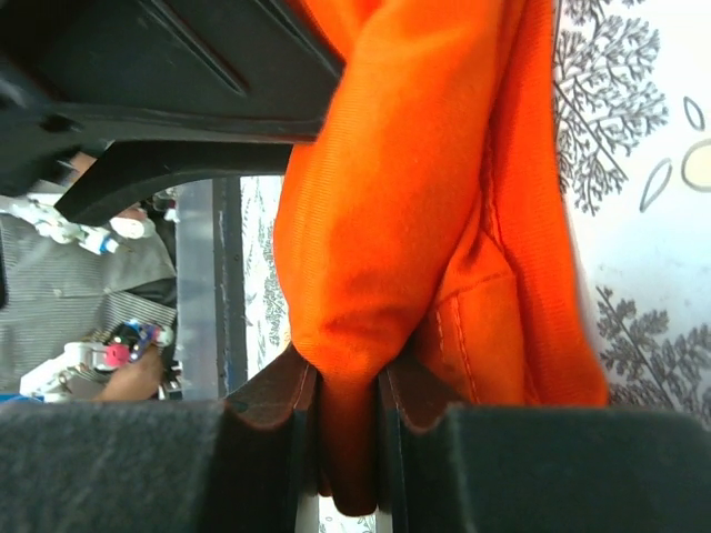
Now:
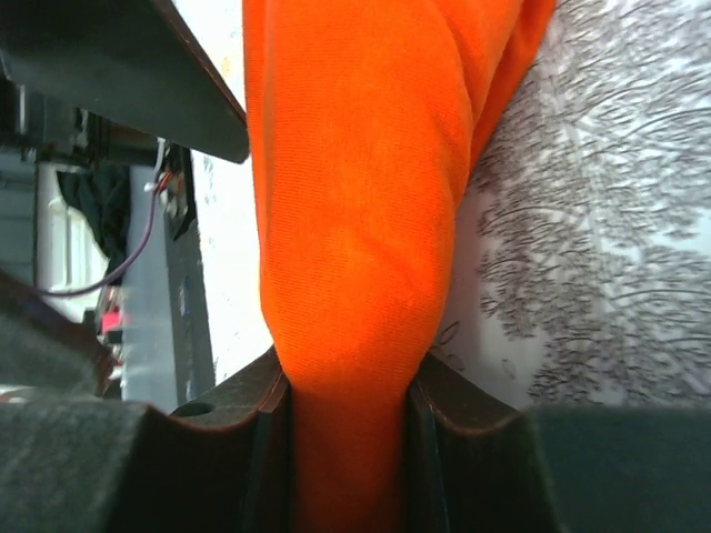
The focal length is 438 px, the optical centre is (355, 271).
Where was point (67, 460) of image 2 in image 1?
on the gripper
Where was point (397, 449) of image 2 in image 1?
on the gripper
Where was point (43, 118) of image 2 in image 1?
out of view
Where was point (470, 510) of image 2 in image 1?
on the gripper
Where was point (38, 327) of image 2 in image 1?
moved
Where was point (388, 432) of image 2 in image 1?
moved
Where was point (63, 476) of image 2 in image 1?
on the gripper
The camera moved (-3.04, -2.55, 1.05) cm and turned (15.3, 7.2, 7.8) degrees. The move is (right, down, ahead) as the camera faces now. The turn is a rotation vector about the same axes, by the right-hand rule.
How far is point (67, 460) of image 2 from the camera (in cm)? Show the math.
Match in image 1: it moves with the camera, so can't triangulate
Estimated depth ≈ 3.1 cm
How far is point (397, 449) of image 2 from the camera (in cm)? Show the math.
Match in image 1: it moves with the camera, so can't triangulate
Estimated depth ≈ 8.9 cm
